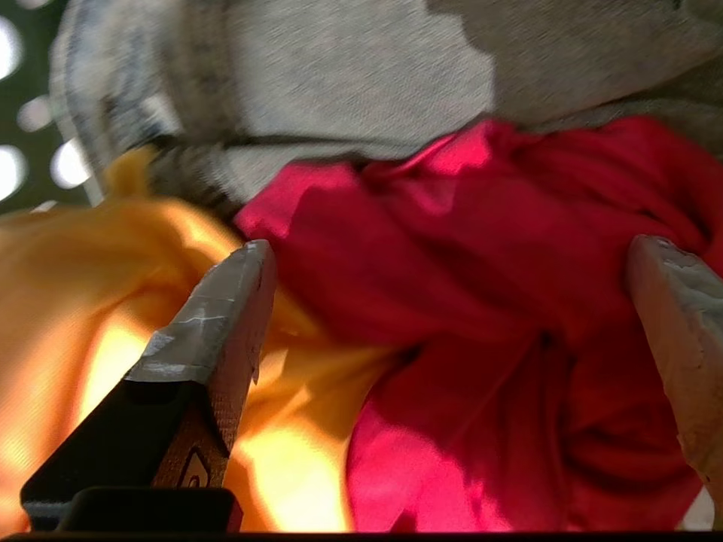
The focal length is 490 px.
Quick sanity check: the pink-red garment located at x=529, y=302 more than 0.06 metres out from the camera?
yep

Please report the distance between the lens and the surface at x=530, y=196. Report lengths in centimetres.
14

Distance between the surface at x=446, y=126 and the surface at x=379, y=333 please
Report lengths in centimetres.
7

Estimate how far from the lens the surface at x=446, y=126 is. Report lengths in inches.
6

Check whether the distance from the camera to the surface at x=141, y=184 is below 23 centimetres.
yep

